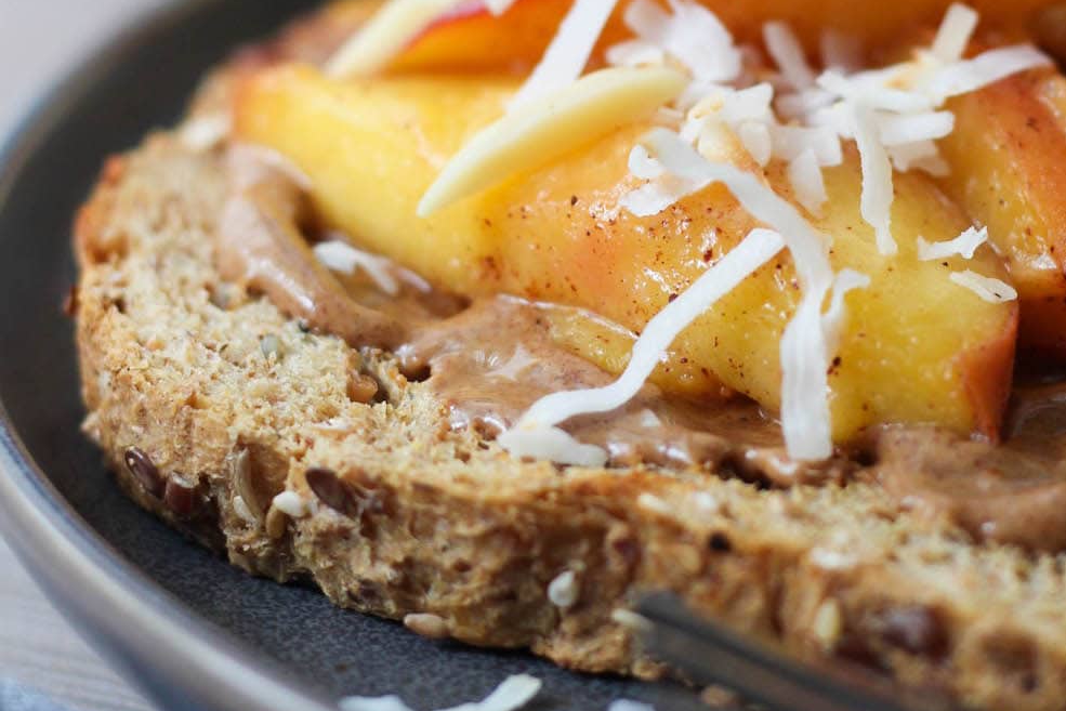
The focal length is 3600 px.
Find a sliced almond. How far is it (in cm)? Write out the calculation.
Pixel: (552, 130)
Opposite edges: (421, 198), (680, 69)
Size in pixels = √((680 − 421)² + (198 − 69)²) = 289 px
Physical size ≈ 2.3 cm
Depth = focal length × physical size ÷ size in pixels = 3600 × 2.3 ÷ 289 = 28.7 cm
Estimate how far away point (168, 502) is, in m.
0.283
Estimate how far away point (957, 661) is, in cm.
25.9
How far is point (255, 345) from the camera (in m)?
0.293
